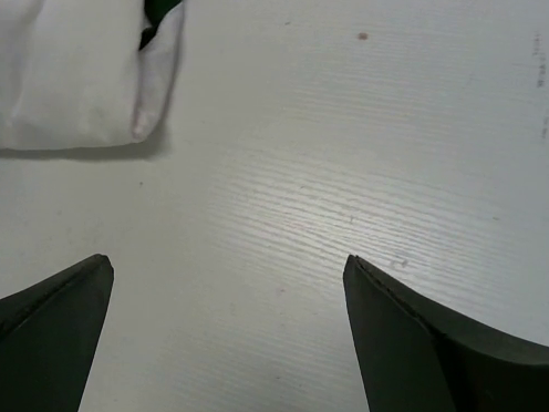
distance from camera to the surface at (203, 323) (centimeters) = 27.6
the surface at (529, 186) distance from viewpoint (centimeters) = 25.7
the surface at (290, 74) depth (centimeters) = 30.8
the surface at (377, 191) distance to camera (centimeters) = 27.5
